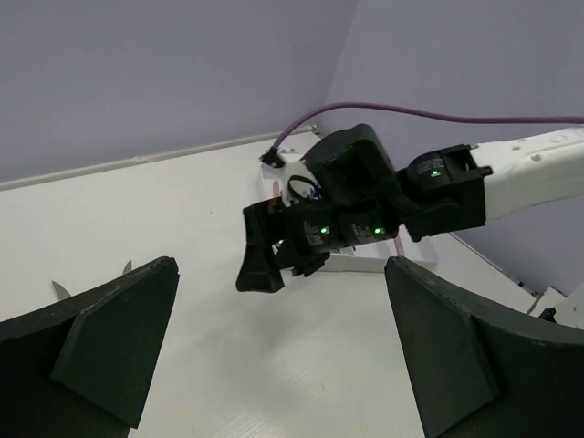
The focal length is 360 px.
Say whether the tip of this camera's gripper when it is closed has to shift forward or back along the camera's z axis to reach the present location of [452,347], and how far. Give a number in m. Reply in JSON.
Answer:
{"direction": "back", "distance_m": 0.063}

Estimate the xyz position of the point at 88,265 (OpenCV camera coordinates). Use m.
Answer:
(-0.300, 0.059, 0.515)

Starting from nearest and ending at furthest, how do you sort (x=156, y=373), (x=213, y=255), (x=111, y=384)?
(x=111, y=384) < (x=156, y=373) < (x=213, y=255)

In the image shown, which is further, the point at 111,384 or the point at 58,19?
the point at 58,19

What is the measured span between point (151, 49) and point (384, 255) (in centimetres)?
57.0

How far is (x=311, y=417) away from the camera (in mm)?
439

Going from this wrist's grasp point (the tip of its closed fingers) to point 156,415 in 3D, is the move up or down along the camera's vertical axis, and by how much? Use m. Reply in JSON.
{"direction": "down", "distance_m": 0.199}

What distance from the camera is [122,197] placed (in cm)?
63.5

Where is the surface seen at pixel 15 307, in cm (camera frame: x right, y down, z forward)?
(-34.9, 10.5, 44.3)

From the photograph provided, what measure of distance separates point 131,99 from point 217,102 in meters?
0.190

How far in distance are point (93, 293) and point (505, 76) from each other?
2.640ft

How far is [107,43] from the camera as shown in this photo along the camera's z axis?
570 millimetres

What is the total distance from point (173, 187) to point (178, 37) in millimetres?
272

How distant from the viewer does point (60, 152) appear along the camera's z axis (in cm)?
63.8

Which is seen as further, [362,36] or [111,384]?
[362,36]

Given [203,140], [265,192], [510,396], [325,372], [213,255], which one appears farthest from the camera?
[203,140]

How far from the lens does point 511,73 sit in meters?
0.675

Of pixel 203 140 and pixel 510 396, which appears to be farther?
pixel 203 140

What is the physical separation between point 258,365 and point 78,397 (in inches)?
16.23

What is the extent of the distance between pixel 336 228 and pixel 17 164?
0.577 metres

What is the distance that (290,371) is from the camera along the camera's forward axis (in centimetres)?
47.7

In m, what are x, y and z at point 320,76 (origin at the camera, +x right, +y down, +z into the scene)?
(0.070, -0.396, 0.951)

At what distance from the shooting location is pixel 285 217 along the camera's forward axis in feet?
1.279

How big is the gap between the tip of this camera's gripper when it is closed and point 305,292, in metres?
0.444

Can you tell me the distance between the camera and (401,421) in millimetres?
462

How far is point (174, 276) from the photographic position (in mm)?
150

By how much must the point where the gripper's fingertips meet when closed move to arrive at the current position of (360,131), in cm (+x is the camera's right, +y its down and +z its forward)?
(6.5, -9.9, 17.0)
